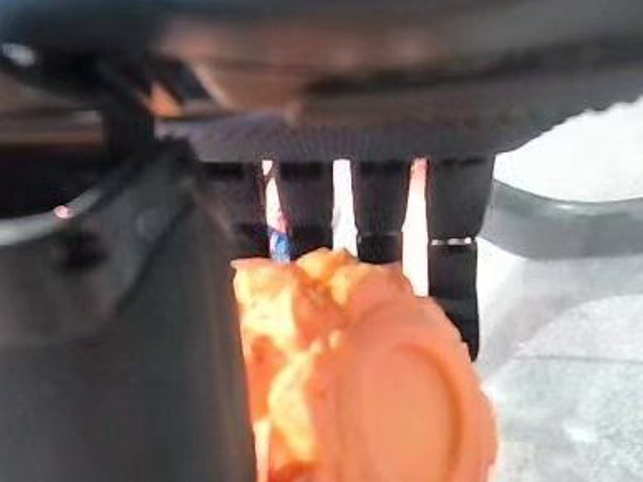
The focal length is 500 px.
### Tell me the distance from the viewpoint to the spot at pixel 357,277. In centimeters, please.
10 centimeters

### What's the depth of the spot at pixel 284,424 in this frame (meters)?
0.08 meters

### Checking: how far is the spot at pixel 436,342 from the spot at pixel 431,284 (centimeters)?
3 centimeters

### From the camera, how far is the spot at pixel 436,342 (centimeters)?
10 centimeters

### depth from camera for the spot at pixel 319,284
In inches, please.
4 inches

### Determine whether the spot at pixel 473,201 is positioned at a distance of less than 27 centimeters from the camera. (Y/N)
Y

